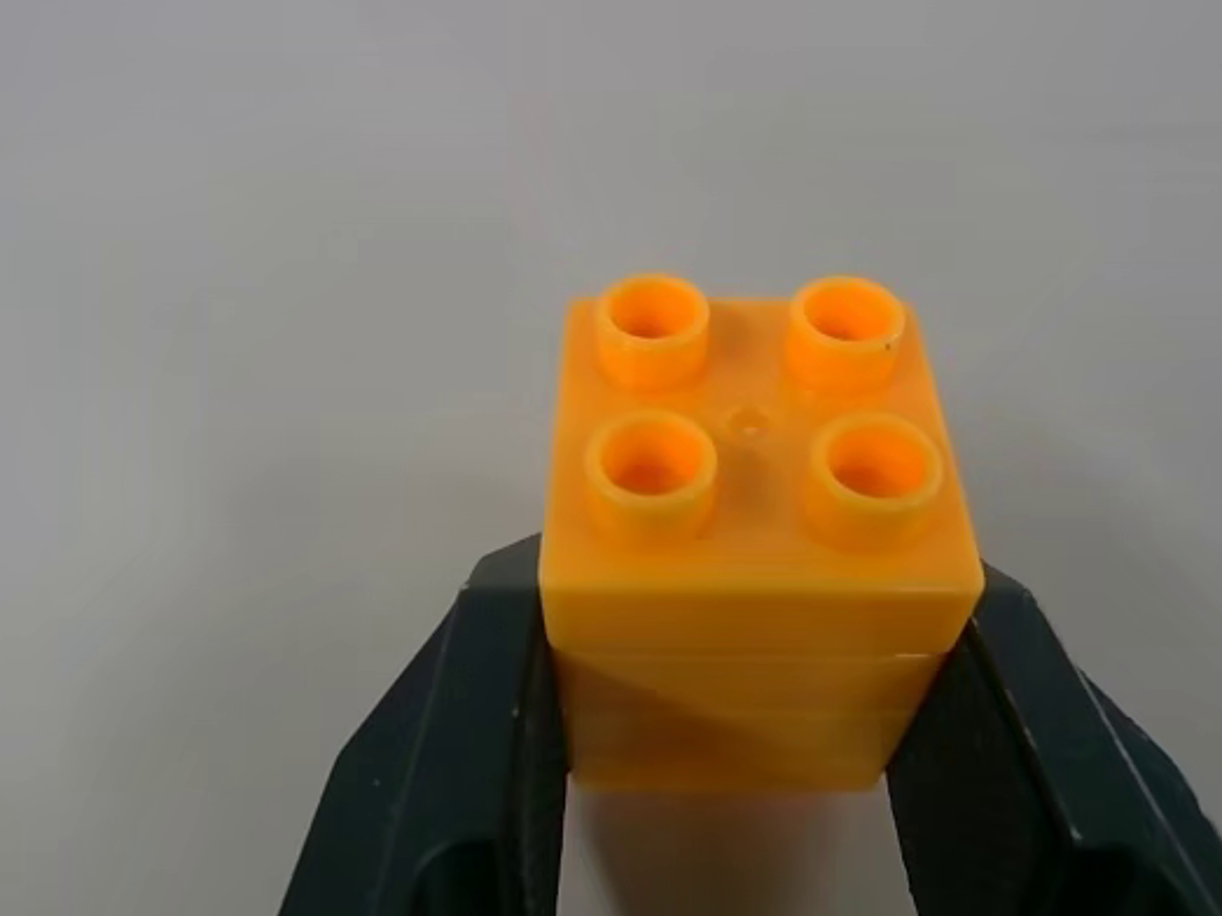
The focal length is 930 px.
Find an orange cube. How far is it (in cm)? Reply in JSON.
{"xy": [762, 578], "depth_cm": 6.8}
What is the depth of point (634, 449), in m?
0.07
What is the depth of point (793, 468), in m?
0.07
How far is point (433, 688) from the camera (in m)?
0.07
